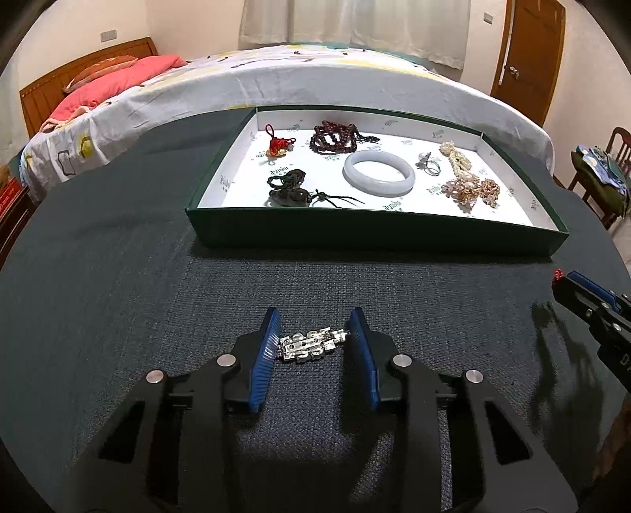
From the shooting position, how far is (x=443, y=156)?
0.259 meters

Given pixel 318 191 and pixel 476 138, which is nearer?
pixel 318 191

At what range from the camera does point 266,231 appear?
0.476 feet

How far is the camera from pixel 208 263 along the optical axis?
150 mm

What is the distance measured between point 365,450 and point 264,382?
0.061 meters

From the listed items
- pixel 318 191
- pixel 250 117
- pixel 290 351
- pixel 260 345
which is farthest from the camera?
pixel 250 117

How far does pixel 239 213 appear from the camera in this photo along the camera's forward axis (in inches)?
5.24

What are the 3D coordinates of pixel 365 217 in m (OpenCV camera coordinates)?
(0.028, -0.021, 0.134)

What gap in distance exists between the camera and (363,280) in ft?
0.477

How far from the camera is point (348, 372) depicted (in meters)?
0.110

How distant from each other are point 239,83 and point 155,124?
230mm

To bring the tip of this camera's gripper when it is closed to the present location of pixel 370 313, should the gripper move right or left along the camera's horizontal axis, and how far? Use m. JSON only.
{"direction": "right", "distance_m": 0.031}

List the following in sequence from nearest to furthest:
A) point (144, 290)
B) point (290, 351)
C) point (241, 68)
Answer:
point (290, 351) → point (144, 290) → point (241, 68)

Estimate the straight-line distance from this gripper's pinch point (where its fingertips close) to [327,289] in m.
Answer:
0.020

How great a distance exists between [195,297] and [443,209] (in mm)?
205

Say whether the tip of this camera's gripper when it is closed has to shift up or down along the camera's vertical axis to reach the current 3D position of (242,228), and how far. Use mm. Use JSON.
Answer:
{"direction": "up", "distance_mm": 51}

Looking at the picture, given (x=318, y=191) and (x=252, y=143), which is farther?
(x=252, y=143)

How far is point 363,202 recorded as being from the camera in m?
0.190

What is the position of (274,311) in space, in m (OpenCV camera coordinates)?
(-0.020, 0.027, 0.115)

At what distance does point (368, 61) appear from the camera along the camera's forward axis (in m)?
0.490

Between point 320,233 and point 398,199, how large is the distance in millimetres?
91

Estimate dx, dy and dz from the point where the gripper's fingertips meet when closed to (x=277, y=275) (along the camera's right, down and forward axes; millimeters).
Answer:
(-23, -22, 16)

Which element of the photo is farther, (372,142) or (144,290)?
(372,142)

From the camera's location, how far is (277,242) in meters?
0.153

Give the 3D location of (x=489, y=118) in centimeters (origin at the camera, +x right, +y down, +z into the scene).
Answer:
(39.8, -31.3, 38.6)

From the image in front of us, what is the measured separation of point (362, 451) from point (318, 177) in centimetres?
20.6

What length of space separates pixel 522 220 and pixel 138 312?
0.355 m
